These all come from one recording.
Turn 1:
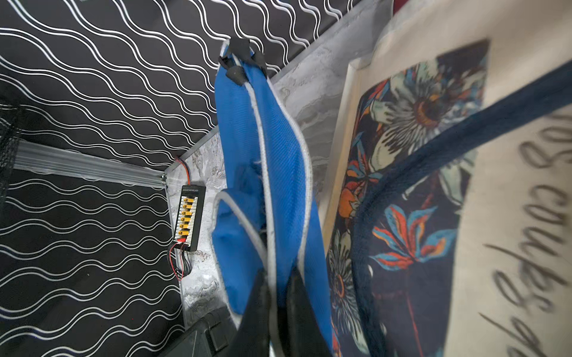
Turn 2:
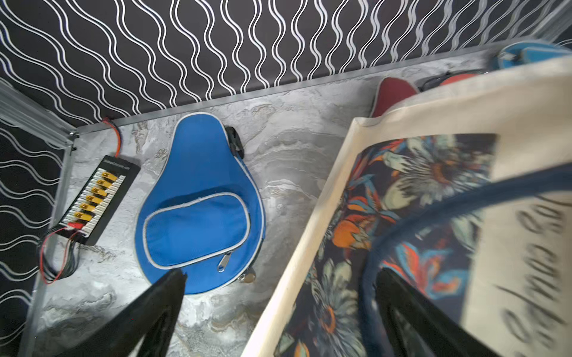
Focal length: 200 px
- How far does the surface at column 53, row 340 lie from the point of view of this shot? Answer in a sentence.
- The camera sees the surface at column 53, row 340 at a depth of 279mm.
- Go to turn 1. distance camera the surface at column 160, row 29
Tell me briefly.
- The depth of the surface at column 160, row 29 is 330mm.
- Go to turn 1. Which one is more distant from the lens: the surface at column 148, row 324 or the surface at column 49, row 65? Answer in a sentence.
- Out of the surface at column 148, row 324 and the surface at column 49, row 65, the one further from the camera is the surface at column 148, row 324.
